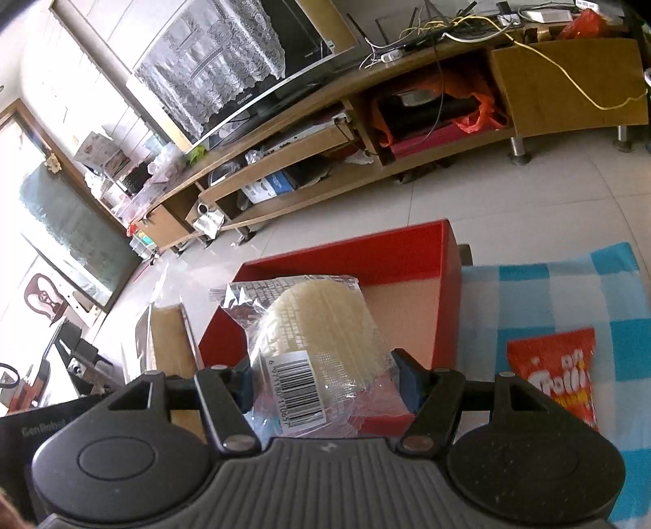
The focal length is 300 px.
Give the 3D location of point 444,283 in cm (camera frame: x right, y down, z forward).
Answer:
(9.2, 0.0, 22.8)

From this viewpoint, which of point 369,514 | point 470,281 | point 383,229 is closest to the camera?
point 369,514

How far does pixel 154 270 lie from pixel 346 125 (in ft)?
6.266

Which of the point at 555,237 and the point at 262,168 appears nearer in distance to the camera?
the point at 555,237

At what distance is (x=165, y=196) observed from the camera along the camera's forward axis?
4.084 ft

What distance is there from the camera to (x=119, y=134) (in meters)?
1.426

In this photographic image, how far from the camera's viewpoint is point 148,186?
1245mm

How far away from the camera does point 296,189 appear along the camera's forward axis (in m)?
1.067

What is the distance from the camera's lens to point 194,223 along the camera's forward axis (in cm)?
132.8

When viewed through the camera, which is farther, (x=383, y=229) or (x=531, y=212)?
(x=383, y=229)

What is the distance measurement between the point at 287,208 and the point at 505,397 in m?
1.028

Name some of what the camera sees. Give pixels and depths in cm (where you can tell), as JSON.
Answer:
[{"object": "red box", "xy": [446, 309], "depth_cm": 22.2}, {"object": "clear-wrapped round pale wafer cake", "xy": [322, 326]}, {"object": "cloth", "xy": [570, 293], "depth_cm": 21.8}, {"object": "red Trolli bag", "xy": [558, 379], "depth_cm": 17.2}]

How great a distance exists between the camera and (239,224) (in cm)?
119.0

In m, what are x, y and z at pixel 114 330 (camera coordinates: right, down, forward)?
(-1.613, 0.358, 1.857)

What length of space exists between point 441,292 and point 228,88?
110.7 centimetres

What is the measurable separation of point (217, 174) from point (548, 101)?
1118 mm

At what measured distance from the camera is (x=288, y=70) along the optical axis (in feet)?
2.709

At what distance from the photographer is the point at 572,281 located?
8.80 inches
